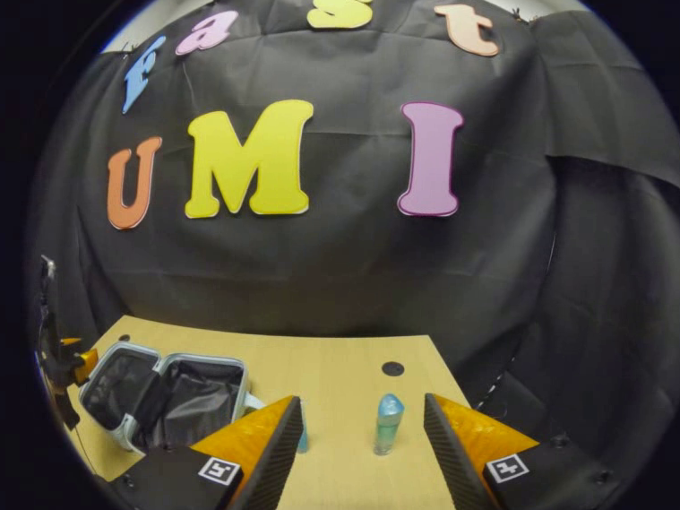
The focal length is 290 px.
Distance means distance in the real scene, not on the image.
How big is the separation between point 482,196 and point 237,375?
2.492 feet

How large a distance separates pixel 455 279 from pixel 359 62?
714 mm

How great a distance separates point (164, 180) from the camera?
2.167 feet

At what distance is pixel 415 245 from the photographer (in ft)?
2.215

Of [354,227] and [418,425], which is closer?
[418,425]

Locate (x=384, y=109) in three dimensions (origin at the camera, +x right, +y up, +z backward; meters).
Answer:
(0.097, 0.398, -0.584)

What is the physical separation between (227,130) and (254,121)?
3.04 inches

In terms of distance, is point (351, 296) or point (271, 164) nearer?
point (271, 164)

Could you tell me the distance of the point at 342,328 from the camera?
75.5cm

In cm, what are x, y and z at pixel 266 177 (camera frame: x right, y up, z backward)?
(-17.9, 21.1, -63.9)

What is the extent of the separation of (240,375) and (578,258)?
932mm

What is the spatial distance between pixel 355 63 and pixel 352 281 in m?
0.661

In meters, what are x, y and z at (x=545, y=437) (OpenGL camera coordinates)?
(0.682, -0.697, -0.550)

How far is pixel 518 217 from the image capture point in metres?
0.662

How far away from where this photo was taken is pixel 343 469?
330 mm

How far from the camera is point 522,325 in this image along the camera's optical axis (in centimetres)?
74.1

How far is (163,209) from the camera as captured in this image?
68.3cm

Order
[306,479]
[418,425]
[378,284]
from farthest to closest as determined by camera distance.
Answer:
[378,284] > [418,425] > [306,479]

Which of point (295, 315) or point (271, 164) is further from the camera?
point (295, 315)

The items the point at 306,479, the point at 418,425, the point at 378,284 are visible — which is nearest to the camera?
the point at 306,479

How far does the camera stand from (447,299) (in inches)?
28.39

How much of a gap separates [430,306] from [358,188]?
1.332ft

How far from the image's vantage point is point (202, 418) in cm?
40.2
